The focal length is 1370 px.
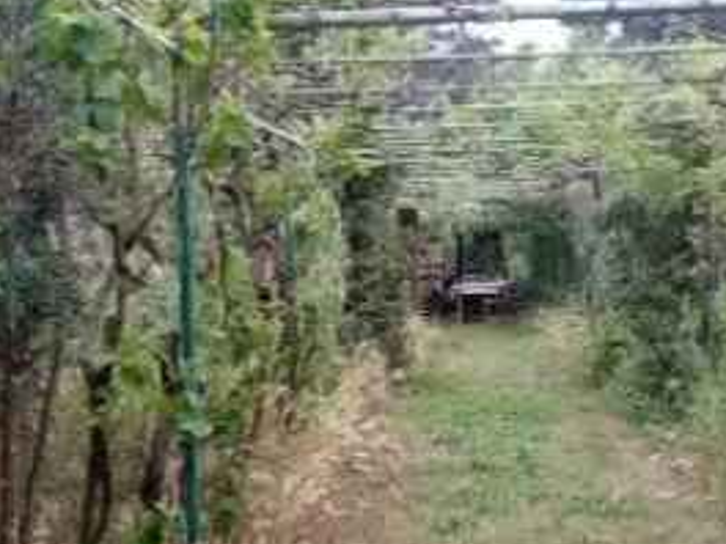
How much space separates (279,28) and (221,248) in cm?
128

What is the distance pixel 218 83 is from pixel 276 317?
7.63 feet

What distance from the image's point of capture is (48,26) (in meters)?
3.96

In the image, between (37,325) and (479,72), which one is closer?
(37,325)

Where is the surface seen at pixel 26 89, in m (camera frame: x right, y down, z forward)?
(-1.00, -0.54, 4.09)

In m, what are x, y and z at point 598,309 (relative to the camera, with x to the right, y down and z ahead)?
(2.45, 0.40, 14.44)

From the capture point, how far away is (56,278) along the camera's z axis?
4.71 metres

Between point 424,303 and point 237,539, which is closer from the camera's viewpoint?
point 237,539

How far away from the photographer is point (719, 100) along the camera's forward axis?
894 cm

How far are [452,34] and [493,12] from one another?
10.0 ft

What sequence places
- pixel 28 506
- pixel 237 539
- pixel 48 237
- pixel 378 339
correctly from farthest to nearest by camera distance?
pixel 378 339
pixel 237 539
pixel 48 237
pixel 28 506

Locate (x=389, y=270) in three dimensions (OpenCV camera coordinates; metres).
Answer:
(0.25, -0.01, 13.37)

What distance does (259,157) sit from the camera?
796 cm

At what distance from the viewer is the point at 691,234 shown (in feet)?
36.1

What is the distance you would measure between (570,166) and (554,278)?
588 centimetres

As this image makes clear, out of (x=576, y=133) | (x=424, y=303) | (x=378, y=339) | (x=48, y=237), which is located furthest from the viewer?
(x=424, y=303)

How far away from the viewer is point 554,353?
16.5 metres

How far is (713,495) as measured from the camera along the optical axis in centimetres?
778

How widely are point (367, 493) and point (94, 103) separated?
4.03 metres

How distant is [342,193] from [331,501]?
5.74m

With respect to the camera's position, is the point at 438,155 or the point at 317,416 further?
the point at 438,155

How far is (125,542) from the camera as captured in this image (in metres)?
5.59

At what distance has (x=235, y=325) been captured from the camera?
6.59 metres
